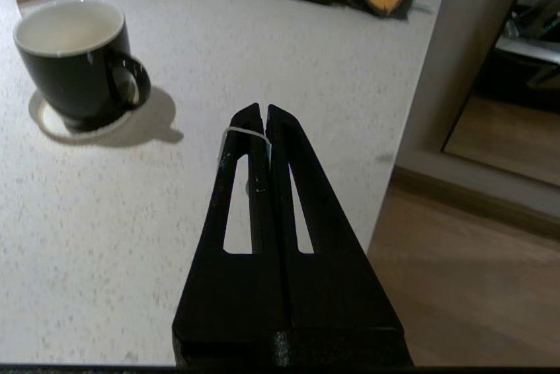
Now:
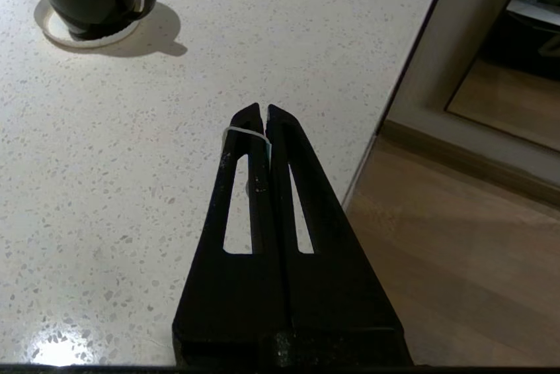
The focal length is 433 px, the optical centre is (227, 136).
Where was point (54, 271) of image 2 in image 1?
out of view
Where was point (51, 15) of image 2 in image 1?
[46, 108]
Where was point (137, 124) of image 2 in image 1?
[137, 222]
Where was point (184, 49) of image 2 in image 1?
[180, 136]
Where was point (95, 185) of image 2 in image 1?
[96, 294]
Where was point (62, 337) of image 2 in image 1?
out of view
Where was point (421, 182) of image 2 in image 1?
[425, 224]
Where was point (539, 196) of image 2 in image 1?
[545, 231]
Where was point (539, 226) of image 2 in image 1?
[549, 263]
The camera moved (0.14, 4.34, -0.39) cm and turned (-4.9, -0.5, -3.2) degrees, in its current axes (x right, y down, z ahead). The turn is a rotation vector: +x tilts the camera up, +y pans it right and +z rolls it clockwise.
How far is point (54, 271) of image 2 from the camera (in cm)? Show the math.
In image 1: out of view, so can't triangulate
Estimated depth ≈ 26.9 cm
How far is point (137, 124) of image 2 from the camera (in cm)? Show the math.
In image 1: (137, 222)
Lens distortion: small
With the camera's turn undone = (137, 222) rotated by (4.9, 0.5, 3.2) degrees = (138, 179)
Shift in y = 179 − 124 = 55 px
Pixels from centre = 179 − 136 = 43 px
Depth = (focal length × move down − pixels from centre × move ahead) / shift = (433 × 4.34 − 43 × (-0.39)) / 55 = (1879.22 − (-16.77)) / 55 = 1895.99 / 55 = 34.5 cm
